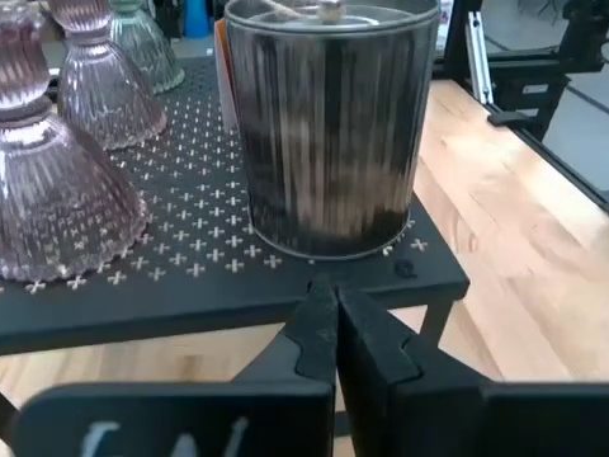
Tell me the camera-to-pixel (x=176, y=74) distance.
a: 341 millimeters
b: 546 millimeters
a
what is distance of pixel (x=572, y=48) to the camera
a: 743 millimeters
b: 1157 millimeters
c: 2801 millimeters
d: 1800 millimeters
a
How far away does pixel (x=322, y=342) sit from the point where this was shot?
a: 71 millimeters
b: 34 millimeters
a
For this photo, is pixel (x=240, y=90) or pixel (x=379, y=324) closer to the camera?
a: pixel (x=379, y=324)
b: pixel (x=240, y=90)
a
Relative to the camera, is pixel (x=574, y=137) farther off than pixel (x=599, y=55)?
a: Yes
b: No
a
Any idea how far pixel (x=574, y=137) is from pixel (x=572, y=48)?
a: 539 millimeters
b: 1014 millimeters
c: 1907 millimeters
c
